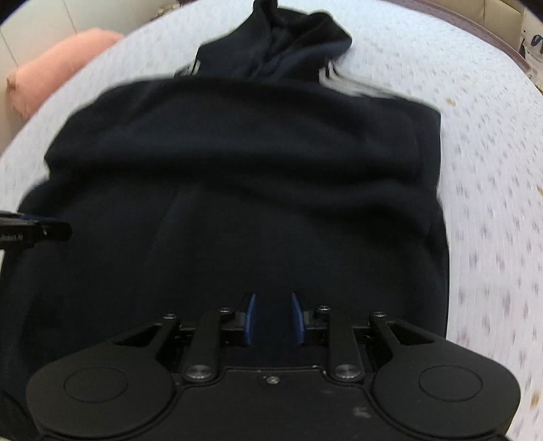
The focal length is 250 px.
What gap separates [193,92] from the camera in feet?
0.814

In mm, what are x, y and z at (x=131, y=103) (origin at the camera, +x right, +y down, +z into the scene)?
(-187, -172, 253)

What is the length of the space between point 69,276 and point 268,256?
0.580ft

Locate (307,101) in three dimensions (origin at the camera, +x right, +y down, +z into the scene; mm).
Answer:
(33, -138, 231)

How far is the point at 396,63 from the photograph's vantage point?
0.328m

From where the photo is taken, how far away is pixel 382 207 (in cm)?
18.6

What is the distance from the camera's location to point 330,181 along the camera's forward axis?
19.8cm

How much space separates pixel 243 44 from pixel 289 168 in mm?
274

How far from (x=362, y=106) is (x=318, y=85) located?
0.053 meters

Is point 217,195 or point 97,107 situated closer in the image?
point 217,195

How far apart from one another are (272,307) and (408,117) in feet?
0.817

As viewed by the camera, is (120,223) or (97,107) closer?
(120,223)

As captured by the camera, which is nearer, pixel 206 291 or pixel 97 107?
pixel 206 291

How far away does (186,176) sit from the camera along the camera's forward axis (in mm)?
201

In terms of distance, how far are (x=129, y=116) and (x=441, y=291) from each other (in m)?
0.371

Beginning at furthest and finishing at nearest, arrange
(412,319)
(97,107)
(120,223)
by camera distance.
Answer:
1. (97,107)
2. (120,223)
3. (412,319)

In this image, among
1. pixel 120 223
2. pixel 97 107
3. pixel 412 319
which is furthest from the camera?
pixel 97 107

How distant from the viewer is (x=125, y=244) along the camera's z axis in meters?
0.182

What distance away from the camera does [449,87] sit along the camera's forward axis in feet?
0.992

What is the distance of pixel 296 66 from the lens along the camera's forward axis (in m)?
0.277

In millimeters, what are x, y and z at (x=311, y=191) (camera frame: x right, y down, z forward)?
(28, -36, 195)

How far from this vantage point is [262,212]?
7.49 inches

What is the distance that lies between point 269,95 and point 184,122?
9.3 cm
